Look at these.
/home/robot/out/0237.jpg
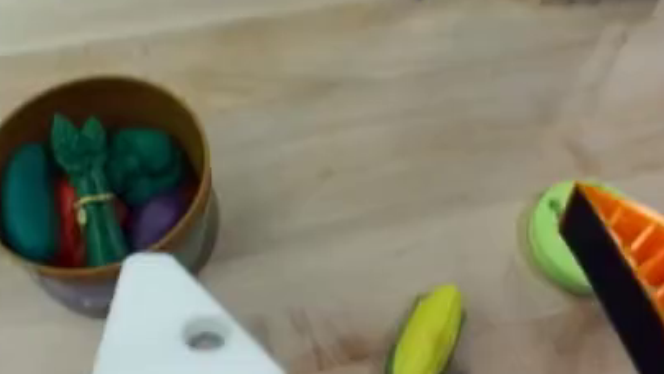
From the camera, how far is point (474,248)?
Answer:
Estimated at 479 mm.
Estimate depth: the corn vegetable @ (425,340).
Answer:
Estimated at 404 mm.
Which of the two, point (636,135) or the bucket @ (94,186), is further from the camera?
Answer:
Point (636,135) is further.
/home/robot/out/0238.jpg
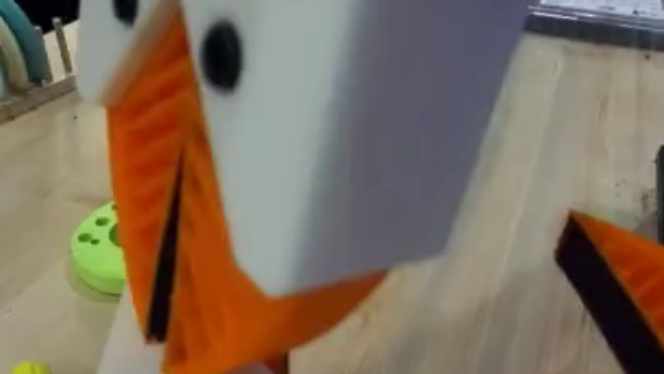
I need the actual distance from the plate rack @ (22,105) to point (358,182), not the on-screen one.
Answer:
Around 573 mm.
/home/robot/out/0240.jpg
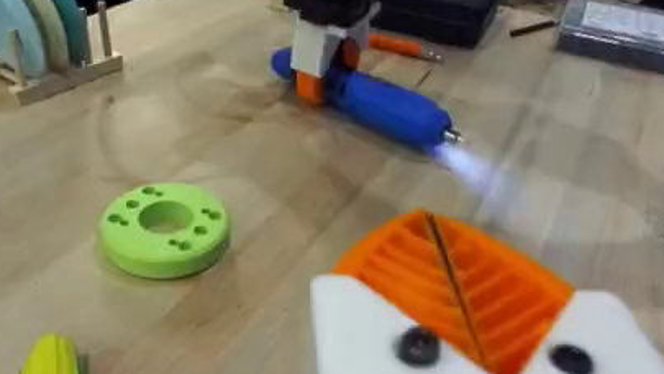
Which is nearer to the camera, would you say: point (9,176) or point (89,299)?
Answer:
Point (89,299), I think.
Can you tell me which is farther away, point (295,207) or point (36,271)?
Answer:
Probably point (295,207).
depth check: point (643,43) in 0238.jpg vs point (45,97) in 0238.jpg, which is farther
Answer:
Point (643,43) in 0238.jpg, I'd say.
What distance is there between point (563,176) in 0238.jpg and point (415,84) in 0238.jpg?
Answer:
Around 487 mm.
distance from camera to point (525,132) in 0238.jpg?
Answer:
Somewhere near 596 mm.
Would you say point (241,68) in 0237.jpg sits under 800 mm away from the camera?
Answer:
Yep.
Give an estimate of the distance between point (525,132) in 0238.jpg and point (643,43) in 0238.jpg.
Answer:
About 308 mm apart.
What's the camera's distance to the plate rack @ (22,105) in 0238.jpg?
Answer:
Looks like 566 mm.
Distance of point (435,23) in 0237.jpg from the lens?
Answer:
Estimated at 626 mm.
